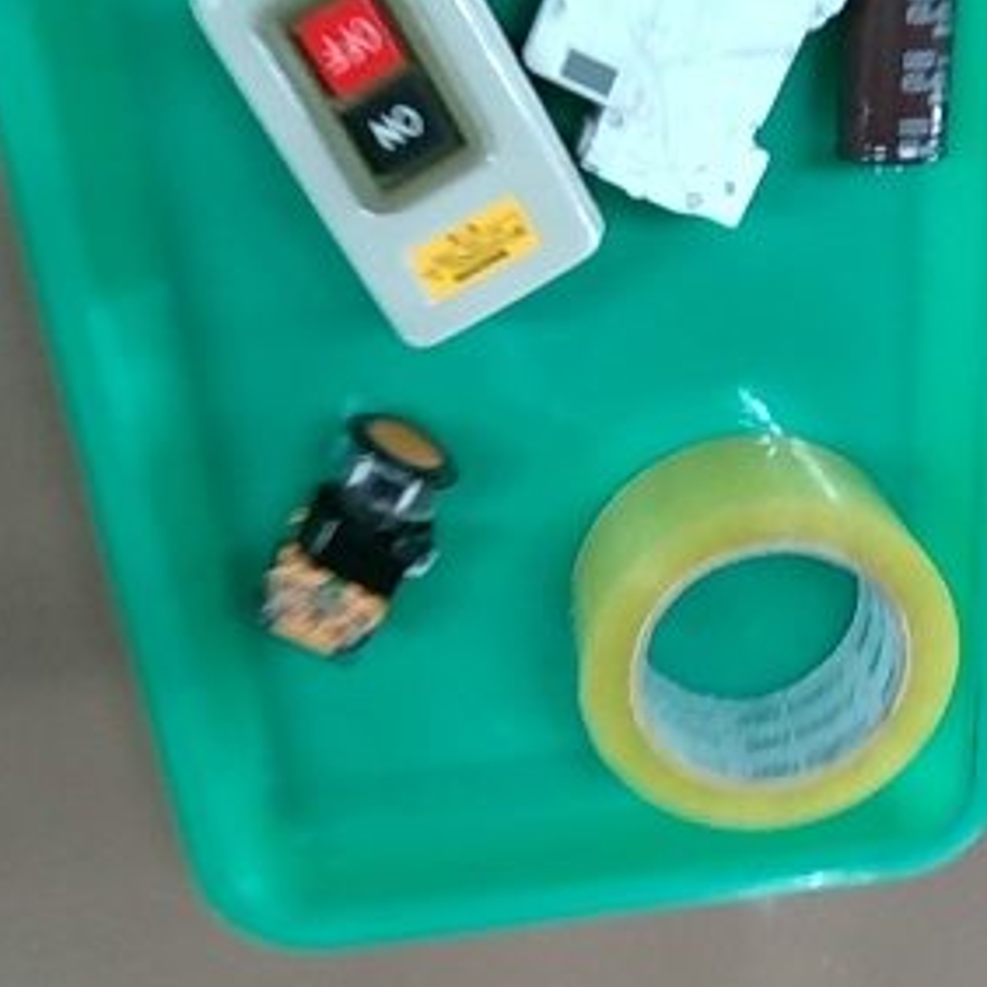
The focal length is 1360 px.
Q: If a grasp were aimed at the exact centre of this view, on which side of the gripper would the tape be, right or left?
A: right
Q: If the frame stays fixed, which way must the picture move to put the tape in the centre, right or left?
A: left
